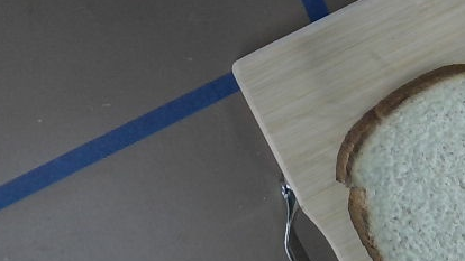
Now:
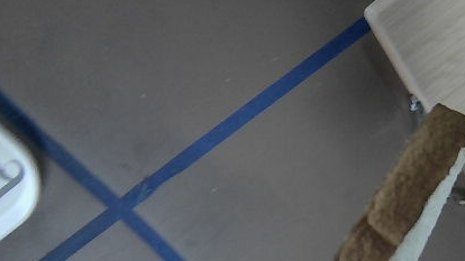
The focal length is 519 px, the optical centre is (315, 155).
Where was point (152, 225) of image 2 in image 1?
out of view
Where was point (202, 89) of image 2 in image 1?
[4, 126]
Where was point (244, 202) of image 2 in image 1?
out of view
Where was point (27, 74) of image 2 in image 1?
out of view
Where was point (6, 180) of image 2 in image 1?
out of view
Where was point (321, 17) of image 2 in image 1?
[175, 63]
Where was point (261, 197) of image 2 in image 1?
out of view
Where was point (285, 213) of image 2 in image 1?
out of view
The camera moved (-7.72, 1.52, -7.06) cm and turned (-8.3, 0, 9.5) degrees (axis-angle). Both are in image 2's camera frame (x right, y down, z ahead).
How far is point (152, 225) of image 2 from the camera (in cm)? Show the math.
Match in image 1: out of view, so can't triangulate
Estimated depth ~ 32.2 cm
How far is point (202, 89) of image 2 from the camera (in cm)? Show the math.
Match in image 1: (4, 126)
Lens distortion: small
Corrected for the turn = (4, 126) rotated by (8.3, 0, -9.5) degrees = (-6, 103)
Disparity in x = -6 - 202 = -208 px
Pixels from centre = -6 - 315 = -321 px
Depth = (focal length * move right - pixels from centre * move ahead) / disparity = (519 * (-7.72) - (-321) * (-7.06)) / (-208) = (-4006.68 - 2266.26) / (-208) = -6272.94 / (-208) = 30.2 cm
